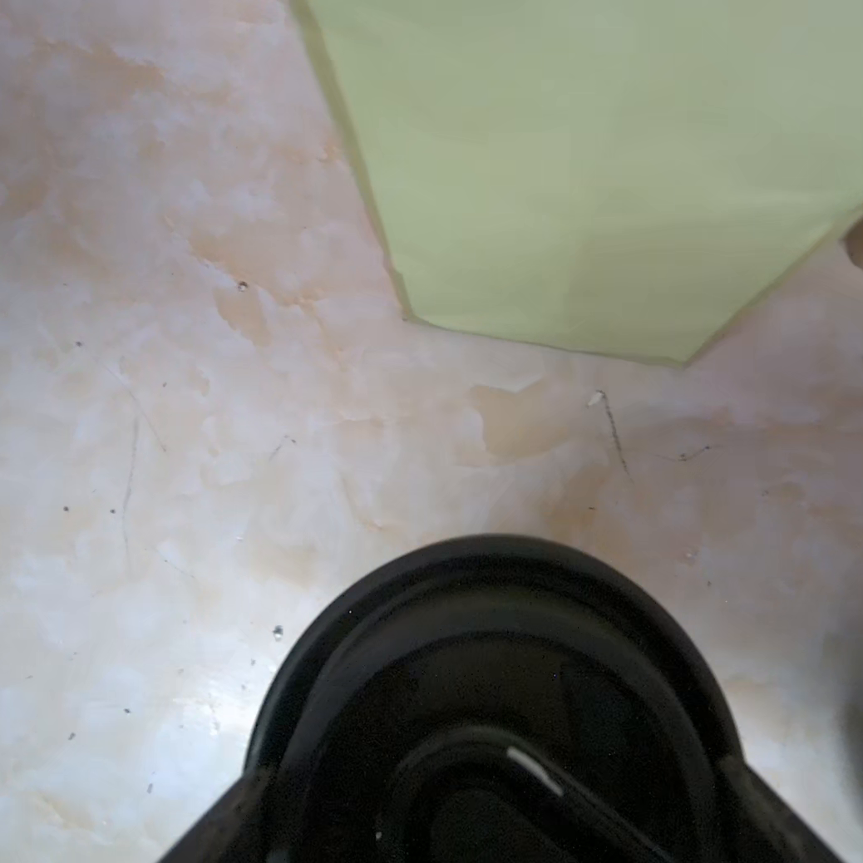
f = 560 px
Input: Would pulling the pale green paper bag at (579, 155) to the right bring it closer to the centre of the photo?
Options: yes | no
Output: no
Input: Panning which way, left or right, would carry the pale green paper bag at (579, 155) out of view before it ever reaches the centre?
Options: right | left
Output: left
